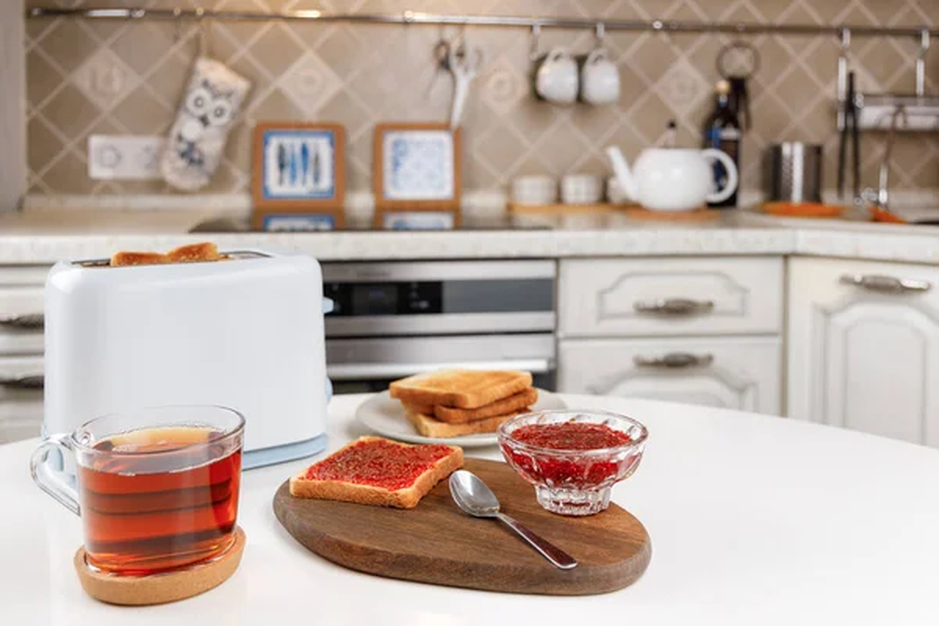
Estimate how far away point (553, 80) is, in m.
2.727
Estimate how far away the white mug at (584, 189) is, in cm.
280.3
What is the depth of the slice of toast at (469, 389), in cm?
104.3
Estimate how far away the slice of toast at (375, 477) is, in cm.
82.3
